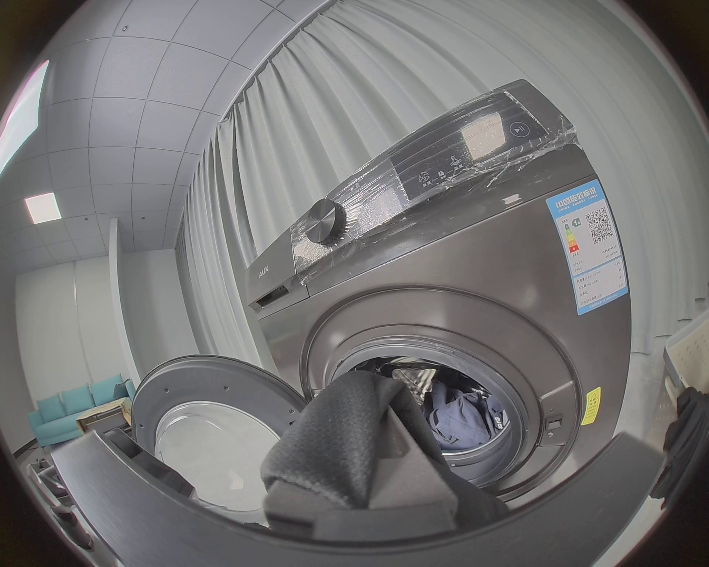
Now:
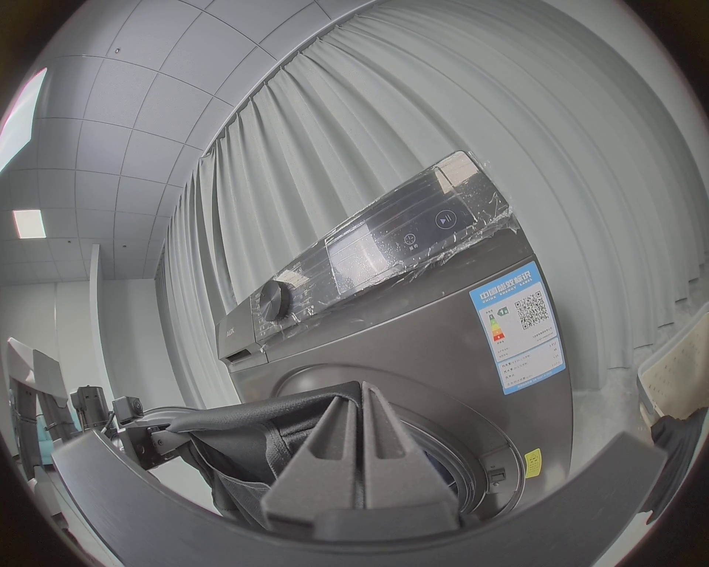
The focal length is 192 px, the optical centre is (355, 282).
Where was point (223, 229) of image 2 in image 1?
[244, 188]
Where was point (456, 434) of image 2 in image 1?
[521, 367]
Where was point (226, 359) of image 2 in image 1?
[256, 303]
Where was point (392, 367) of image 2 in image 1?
[464, 283]
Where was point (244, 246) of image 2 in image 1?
[268, 204]
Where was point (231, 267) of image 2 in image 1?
[254, 225]
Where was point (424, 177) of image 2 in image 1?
[492, 95]
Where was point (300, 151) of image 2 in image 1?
[326, 104]
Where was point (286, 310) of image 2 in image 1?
[339, 229]
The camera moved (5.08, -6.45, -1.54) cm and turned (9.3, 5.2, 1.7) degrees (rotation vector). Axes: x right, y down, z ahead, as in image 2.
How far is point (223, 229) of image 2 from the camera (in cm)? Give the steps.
Match in image 1: (244, 188)
Lens distortion: too large to triangulate
Estimated depth ≈ 124.9 cm
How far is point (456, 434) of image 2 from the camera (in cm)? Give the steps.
Match in image 1: (521, 367)
Lens distortion: too large to triangulate
Estimated depth ≈ 17.1 cm
